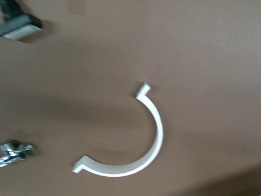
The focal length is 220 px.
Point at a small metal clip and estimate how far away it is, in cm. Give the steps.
Position in the image: (13, 154)
Opposite edges: (9, 141), (16, 161)
Span in the image = √((16 − 9)² + (161 − 141)²) = 21 px
Physical span ≈ 3.5 cm
Distance from the camera = focal length × physical span ÷ span in the image = 220 × 3.5 ÷ 21 = 36.7 cm
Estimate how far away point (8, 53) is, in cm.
31.4
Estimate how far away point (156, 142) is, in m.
0.373
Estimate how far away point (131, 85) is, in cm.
34.4
